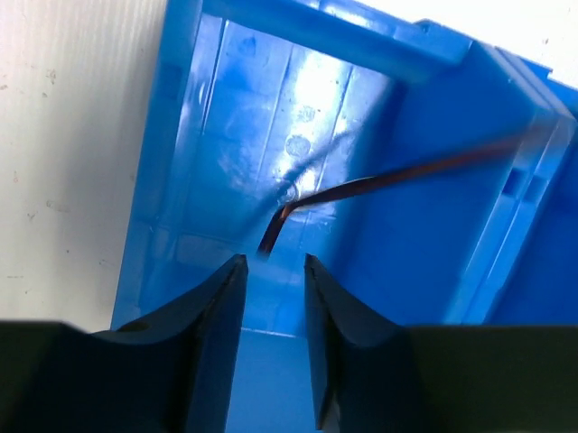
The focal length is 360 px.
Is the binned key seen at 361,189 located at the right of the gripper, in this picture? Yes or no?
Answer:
yes
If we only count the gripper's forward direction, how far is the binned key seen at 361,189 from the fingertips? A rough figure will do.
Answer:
0.10 m
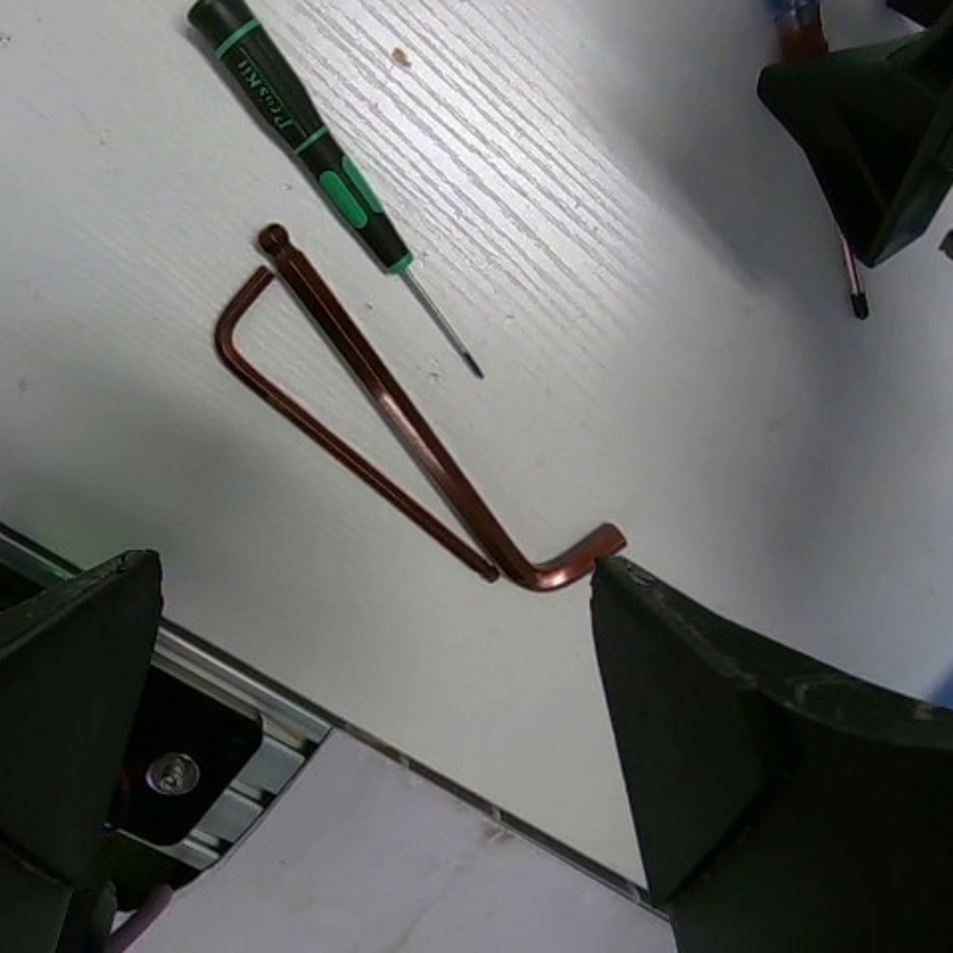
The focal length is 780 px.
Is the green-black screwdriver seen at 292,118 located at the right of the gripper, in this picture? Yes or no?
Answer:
no
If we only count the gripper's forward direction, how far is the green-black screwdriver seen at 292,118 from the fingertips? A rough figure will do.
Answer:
0.15 m
